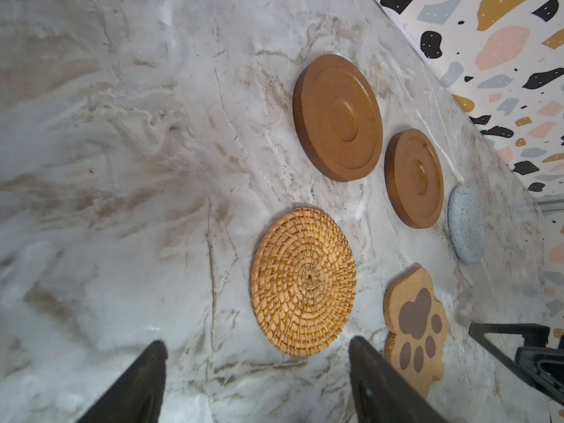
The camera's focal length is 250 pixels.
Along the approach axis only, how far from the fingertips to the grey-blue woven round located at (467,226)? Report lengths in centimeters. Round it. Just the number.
24

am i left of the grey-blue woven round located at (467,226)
Yes

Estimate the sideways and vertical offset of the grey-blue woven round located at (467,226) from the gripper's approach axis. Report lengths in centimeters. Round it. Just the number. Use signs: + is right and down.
(30, 9)

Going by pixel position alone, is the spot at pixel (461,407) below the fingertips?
Yes

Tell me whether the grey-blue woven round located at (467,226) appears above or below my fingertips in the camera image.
Above

